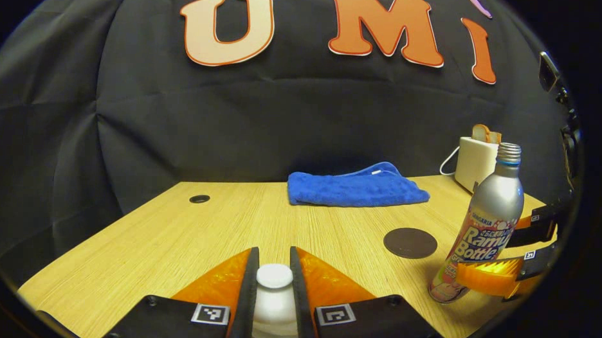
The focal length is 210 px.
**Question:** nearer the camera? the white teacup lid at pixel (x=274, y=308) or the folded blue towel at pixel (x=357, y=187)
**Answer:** Going with the white teacup lid.

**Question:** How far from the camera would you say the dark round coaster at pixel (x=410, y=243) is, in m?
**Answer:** 0.29m or so.

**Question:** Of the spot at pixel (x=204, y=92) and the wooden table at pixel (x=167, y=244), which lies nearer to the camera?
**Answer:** Going with the wooden table at pixel (x=167, y=244).

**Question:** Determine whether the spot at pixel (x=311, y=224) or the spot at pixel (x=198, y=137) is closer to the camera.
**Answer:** Closer: the spot at pixel (x=311, y=224)

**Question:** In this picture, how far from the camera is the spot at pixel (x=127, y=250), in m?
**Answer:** The camera is 0.22m from the spot at pixel (x=127, y=250).

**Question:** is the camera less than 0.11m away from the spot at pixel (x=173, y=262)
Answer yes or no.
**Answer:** No.

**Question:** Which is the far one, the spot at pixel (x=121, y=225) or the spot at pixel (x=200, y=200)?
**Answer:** I think the spot at pixel (x=200, y=200).

